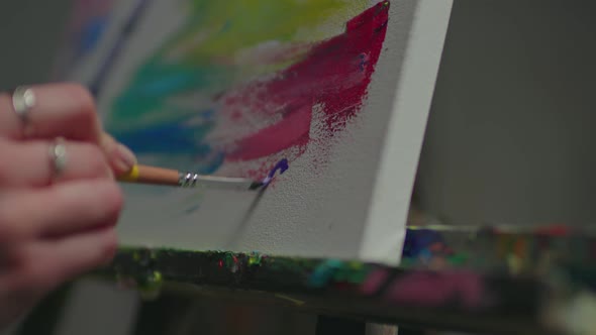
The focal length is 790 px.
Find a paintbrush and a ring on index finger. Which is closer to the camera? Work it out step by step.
Paintbrush: at (186, 179), depth ≈ 46.8 cm
Ring on index finger: at (22, 102), depth ≈ 34.7 cm
Comparison: 34.7 < 46.8
Closer to the camera: ring on index finger
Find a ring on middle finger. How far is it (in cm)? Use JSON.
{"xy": [59, 156], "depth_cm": 34.9}
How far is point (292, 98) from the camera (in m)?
0.453
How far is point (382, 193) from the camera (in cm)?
38.1
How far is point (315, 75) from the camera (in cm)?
44.3
